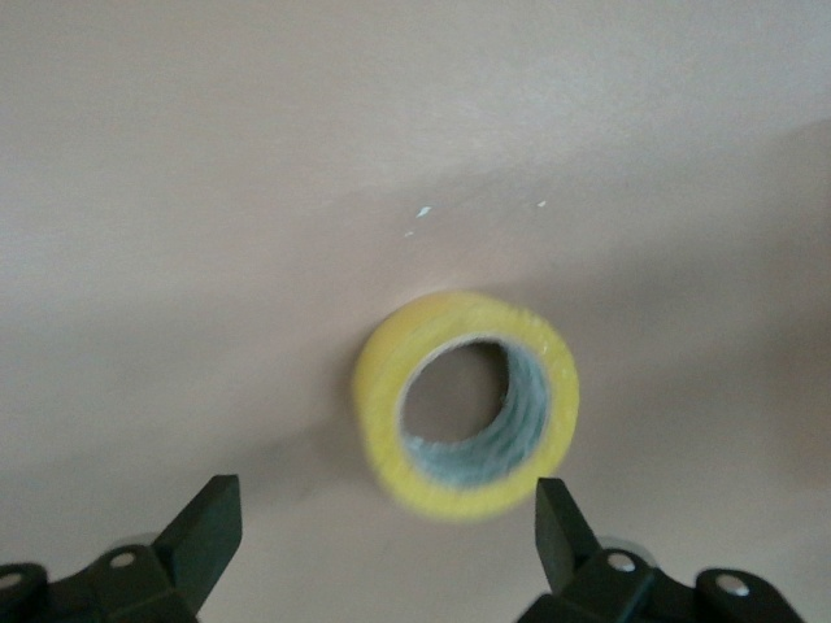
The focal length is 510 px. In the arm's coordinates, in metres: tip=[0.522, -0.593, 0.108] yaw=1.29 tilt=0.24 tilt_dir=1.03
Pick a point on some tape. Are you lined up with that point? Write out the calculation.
Tape: at (379, 404)
Spot straight below the gripper: (362, 434)
Error right in the image ≈ 0.008 m
Error up in the image ≈ 0.015 m
Image right, in the arm's axes = (cos(yaw), sin(yaw)) = (cos(1.29), sin(1.29)) = (0.277, 0.961)
Image up, in the arm's axes = (-sin(yaw), cos(yaw)) = (-0.961, 0.277)
Move = error right · image right + error up · image up = 0.008 · (0.277, 0.961) + 0.015 · (-0.961, 0.277) = (-0.012, 0.012) m
New position = tip + move = (0.522, -0.593) + (-0.012, 0.012) = (0.510, -0.581) m
Length of the move = √((-0.012)² + 0.012²) = 0.017 m
Lined up (within 0.02 m)? 0.017 < 0.02, so yes
